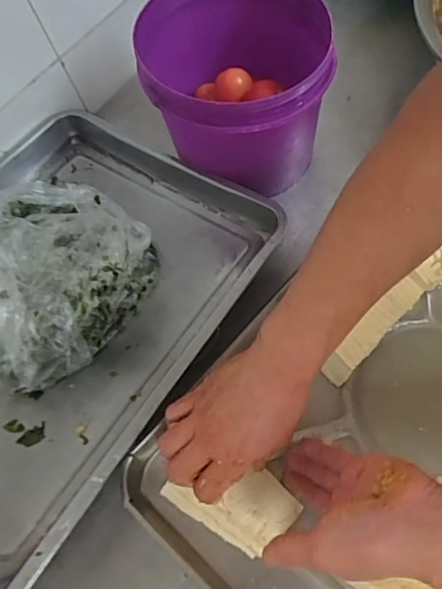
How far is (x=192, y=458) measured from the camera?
0.46 meters

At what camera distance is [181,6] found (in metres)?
0.61

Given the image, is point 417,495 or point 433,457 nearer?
point 417,495

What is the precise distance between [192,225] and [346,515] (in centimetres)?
39.8

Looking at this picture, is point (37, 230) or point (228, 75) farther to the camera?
point (228, 75)

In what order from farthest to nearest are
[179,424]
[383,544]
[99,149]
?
1. [99,149]
2. [179,424]
3. [383,544]

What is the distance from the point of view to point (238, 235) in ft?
2.04

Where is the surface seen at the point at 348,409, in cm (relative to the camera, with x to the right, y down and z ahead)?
(14.6, 12.7, 55.8)

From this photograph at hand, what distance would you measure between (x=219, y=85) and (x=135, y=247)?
0.819ft

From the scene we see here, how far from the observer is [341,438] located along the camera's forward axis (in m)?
0.55

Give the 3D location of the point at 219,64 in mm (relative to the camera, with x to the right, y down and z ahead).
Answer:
(1, -315, 668)

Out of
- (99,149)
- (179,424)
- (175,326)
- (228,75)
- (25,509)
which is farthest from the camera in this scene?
(99,149)

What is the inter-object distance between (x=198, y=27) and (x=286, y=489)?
0.56 metres

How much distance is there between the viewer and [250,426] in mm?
434

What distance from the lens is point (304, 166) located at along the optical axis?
683 millimetres

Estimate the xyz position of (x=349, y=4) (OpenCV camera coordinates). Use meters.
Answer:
(0.235, -0.528, 0.847)

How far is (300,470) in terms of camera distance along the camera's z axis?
0.50m

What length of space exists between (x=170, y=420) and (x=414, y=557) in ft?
0.78

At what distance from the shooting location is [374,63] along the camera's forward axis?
761 mm

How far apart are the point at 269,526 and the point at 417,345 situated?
0.844 ft

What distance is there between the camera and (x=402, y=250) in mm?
383

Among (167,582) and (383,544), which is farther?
(167,582)

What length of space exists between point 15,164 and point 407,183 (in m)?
0.55
